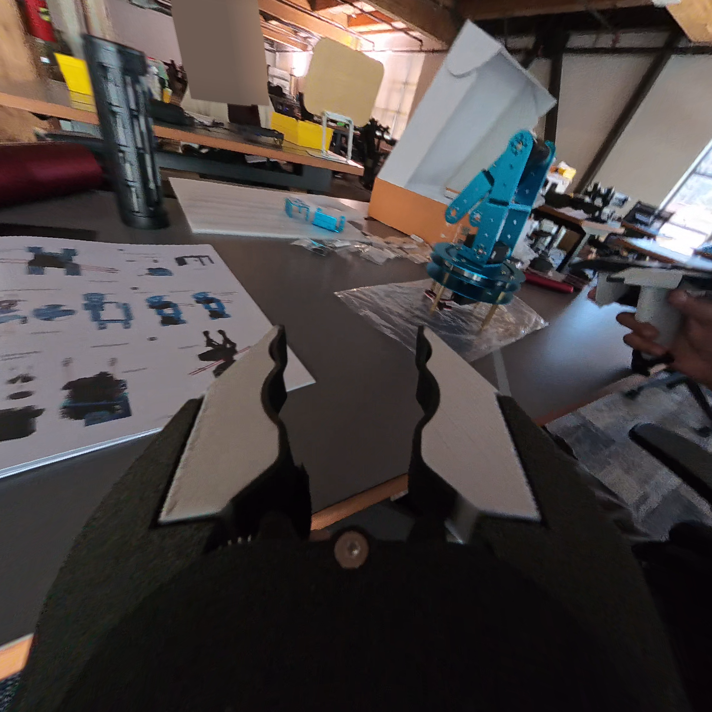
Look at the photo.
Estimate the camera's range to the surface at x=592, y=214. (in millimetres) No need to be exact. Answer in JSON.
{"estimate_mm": 2405}

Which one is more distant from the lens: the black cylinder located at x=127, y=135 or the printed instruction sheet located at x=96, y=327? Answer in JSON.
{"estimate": "black cylinder"}

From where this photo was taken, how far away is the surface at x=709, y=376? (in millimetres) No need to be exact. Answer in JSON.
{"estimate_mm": 354}

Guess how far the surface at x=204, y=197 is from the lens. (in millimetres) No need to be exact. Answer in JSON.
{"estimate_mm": 543}

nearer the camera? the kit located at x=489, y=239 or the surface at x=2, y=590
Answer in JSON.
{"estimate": "surface at x=2, y=590"}

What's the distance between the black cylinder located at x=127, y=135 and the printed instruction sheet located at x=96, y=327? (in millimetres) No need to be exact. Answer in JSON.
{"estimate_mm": 256}

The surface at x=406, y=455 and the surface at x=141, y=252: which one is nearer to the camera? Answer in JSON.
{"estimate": "surface at x=406, y=455"}

